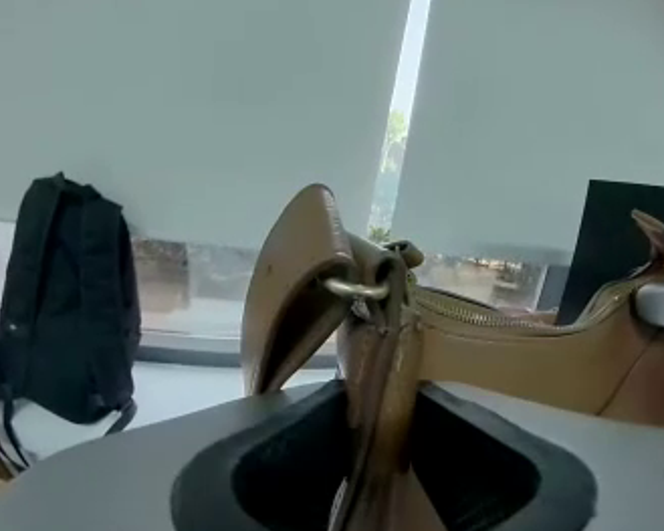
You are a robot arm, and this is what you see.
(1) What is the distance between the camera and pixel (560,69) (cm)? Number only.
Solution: 64.5
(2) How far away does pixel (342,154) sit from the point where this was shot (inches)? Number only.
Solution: 26.4
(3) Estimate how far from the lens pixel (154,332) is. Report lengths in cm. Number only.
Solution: 83.0
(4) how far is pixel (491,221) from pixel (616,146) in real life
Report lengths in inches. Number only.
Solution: 26.7
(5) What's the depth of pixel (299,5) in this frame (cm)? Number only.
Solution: 53.0
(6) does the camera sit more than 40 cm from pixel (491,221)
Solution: Yes.
